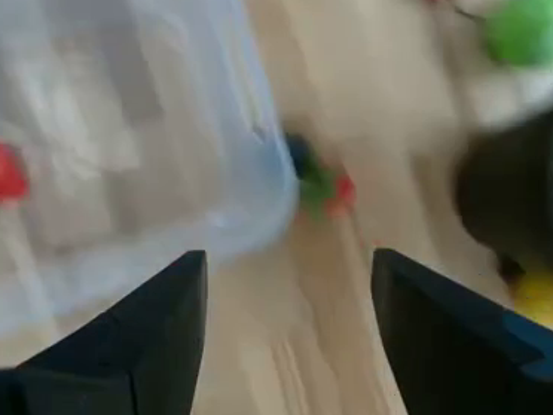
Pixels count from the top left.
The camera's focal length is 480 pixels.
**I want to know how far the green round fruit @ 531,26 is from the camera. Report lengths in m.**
Around 0.289 meters.

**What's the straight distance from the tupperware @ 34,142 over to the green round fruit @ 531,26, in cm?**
Around 29.1 centimeters.

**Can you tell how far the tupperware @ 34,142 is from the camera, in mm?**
Around 243 millimeters.

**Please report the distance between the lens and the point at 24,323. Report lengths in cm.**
Around 24.3 centimeters.

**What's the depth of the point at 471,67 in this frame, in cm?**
Around 31.8 centimeters.

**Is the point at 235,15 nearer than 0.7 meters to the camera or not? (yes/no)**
Yes.

